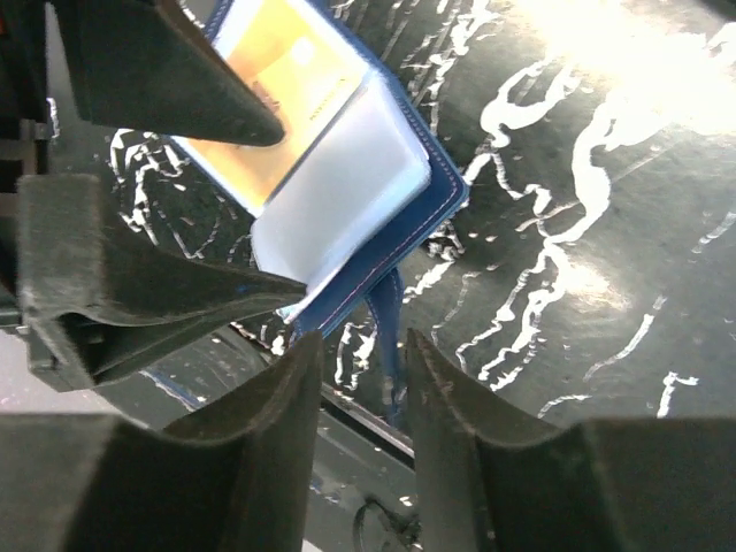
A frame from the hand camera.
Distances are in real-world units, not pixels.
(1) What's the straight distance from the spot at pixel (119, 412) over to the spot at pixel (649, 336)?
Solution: Straight line: 36.9 centimeters.
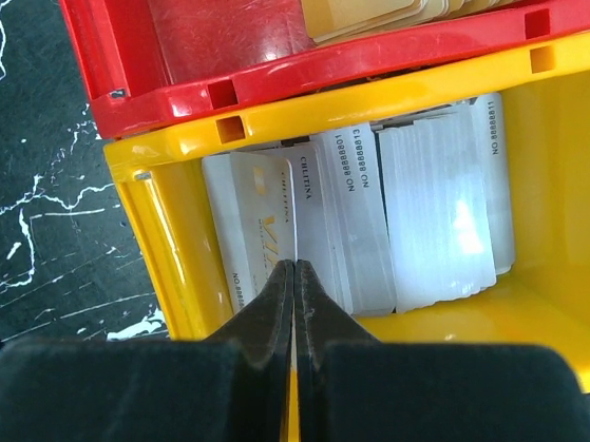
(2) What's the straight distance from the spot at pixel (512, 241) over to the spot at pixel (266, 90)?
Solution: Straight line: 15.0 centimeters.
